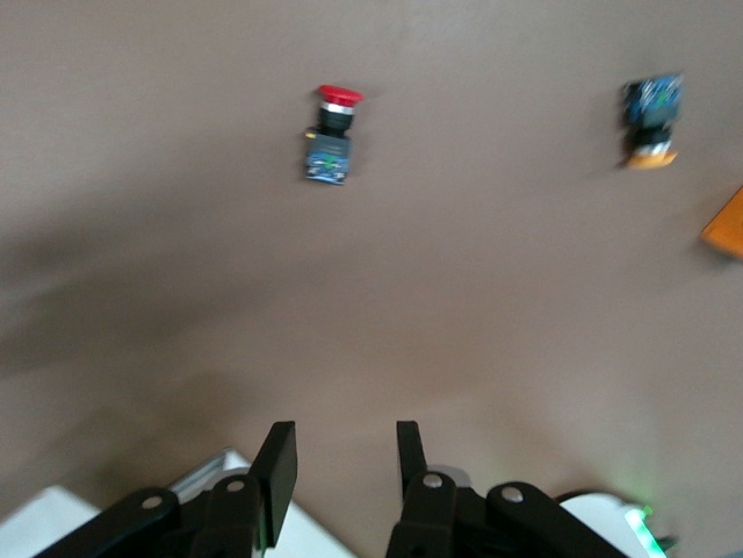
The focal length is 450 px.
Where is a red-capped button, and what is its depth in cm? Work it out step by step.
Pixel: (337, 95)
Edge pixels: (321, 92), (362, 100)
Size in the image = sqrt((362 - 321)**2 + (100 - 92)**2) = 42 px
Real size ~ 3.4 cm
Distance from the camera = focal length * real size / size in the image = 450 * 3.4 / 42 = 36.4 cm
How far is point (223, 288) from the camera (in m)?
0.448
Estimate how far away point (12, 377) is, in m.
0.456
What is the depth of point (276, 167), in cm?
40.9
